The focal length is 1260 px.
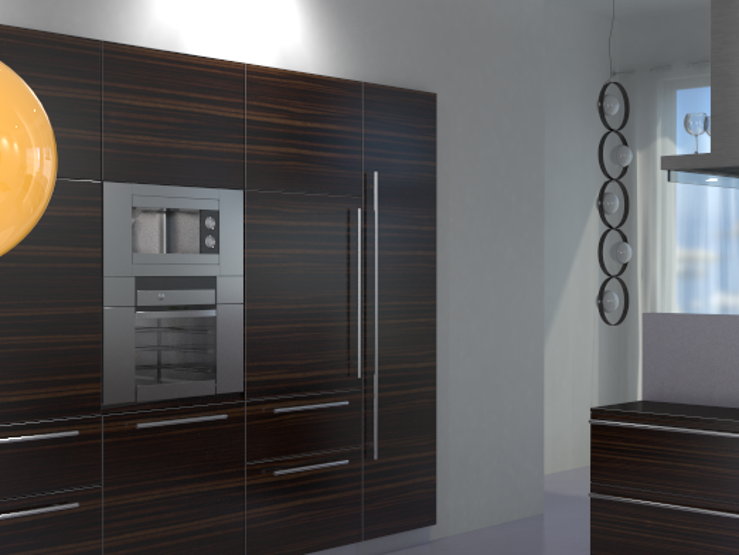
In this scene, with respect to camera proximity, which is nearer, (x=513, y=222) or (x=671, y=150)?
(x=513, y=222)

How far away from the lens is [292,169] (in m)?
6.18

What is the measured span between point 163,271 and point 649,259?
5.13m

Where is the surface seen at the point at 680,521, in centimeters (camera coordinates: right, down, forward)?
(142, 112, 571)

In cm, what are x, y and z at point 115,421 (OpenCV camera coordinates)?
(-110, 62, 543)

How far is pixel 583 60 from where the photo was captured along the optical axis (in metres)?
9.64

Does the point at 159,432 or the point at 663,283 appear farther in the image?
the point at 663,283

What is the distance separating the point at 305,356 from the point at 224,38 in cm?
159

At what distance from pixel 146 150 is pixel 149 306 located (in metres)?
0.92

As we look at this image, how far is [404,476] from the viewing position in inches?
267

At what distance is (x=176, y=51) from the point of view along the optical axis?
5738 millimetres

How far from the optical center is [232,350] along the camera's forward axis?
5.91m

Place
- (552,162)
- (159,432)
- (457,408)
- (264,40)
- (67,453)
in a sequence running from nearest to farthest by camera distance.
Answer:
(67,453) → (159,432) → (264,40) → (457,408) → (552,162)

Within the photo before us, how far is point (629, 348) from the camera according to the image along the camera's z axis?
9852 mm

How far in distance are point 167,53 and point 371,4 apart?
1455mm

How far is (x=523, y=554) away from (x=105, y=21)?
3470 millimetres

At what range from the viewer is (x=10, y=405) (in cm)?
507

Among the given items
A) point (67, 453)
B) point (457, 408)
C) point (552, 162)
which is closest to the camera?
point (67, 453)

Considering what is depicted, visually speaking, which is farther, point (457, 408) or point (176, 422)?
point (457, 408)

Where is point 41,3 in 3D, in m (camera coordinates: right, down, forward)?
(-1.36, -1.14, 5.24)

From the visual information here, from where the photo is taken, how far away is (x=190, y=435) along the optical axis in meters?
5.73

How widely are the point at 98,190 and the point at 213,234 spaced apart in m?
0.65

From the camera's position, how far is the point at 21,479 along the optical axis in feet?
16.8
